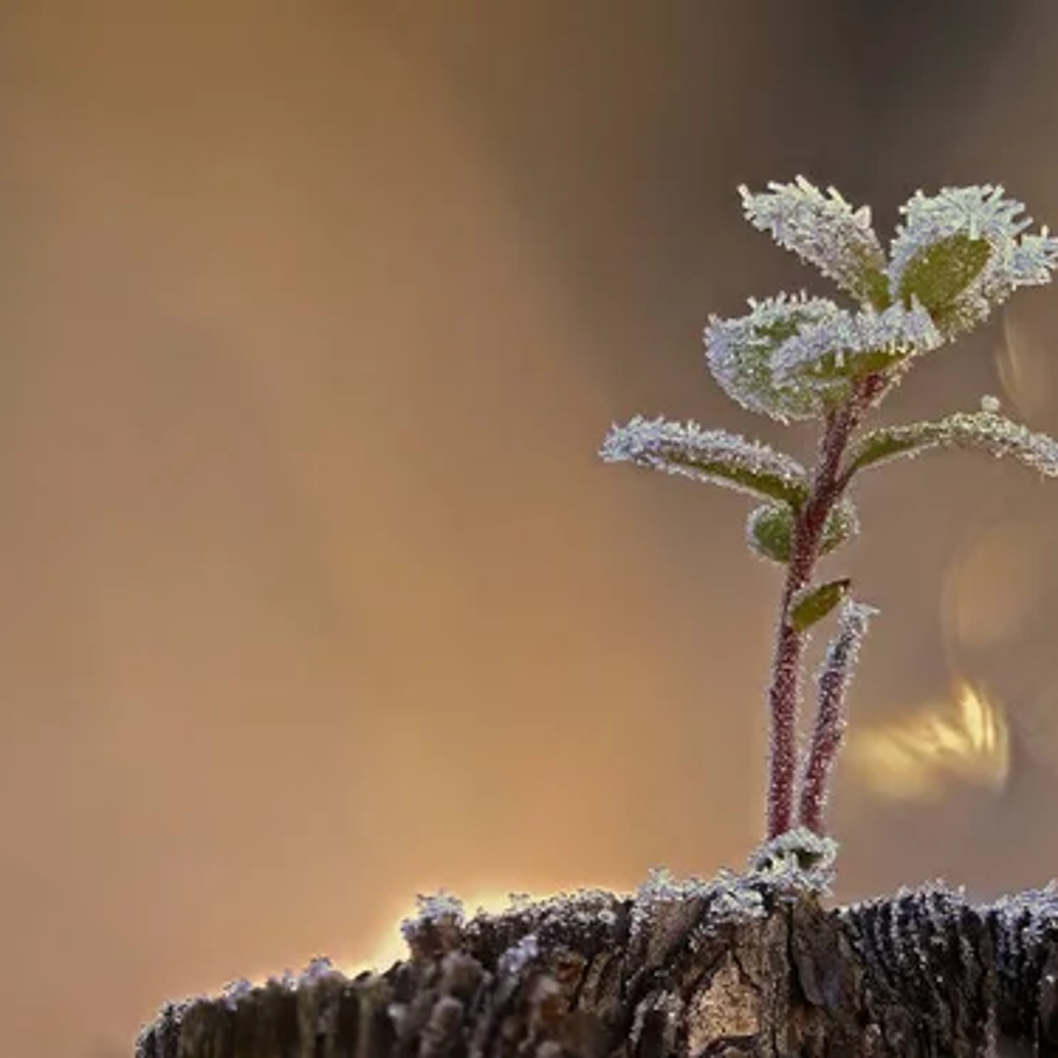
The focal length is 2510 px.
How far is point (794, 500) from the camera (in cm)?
16.0
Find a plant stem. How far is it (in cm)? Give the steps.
Location: (794, 585)
Edge pixels: (765, 833), (861, 382)
Size in the image = sqrt((861 - 765)^2 + (833 - 382)^2) = 461 px
Actual size: about 2.9 cm
Depth = focal length * actual size / size in the image = 2510 * 2.9 / 461 = 15.8 cm
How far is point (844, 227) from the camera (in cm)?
15.7
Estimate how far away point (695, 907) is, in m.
0.13
